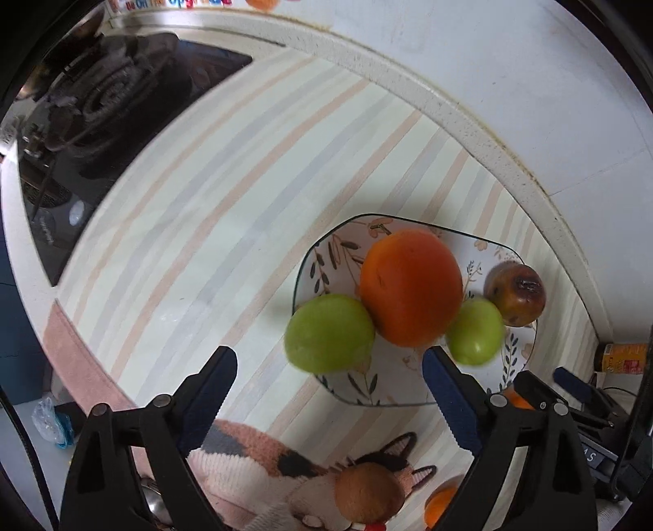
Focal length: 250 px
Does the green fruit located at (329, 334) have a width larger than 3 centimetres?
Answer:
yes
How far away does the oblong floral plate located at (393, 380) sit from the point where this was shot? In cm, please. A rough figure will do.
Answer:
about 20 centimetres
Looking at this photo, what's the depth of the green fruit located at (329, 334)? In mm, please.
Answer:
about 148 millimetres
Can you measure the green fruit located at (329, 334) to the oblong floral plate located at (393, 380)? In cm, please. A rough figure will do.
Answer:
about 10 centimetres
